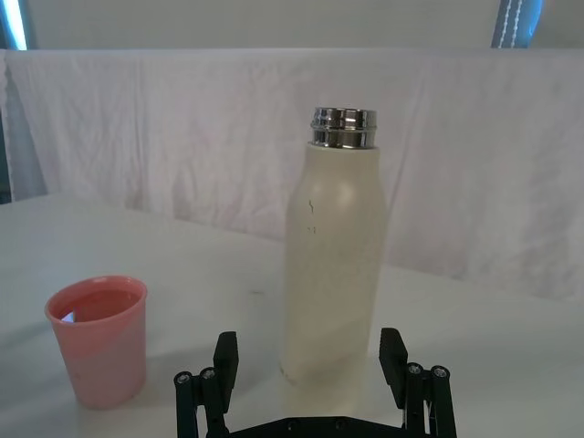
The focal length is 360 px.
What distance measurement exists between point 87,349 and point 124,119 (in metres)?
0.620

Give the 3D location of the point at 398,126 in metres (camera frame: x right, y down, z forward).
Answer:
(0.151, -0.144, 0.525)

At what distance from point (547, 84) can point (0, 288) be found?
71.3 centimetres

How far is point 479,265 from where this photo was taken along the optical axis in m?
0.534

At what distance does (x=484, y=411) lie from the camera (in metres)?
0.282

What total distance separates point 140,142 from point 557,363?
2.491 feet

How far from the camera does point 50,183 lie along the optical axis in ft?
2.936

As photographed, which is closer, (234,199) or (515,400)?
(515,400)

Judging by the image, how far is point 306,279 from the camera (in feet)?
0.748

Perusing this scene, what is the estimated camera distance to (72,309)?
0.273 meters

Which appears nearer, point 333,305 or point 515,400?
point 333,305

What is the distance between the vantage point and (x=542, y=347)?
1.185 feet

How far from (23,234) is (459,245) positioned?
0.695 meters

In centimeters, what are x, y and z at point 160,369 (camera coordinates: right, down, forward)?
(-11.9, 12.7, 31.4)

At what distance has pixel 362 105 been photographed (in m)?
0.538

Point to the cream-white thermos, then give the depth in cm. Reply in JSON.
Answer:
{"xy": [332, 259], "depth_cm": 21.8}

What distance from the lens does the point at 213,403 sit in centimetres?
14.3

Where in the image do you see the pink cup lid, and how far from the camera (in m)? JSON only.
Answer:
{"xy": [98, 339], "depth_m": 0.244}
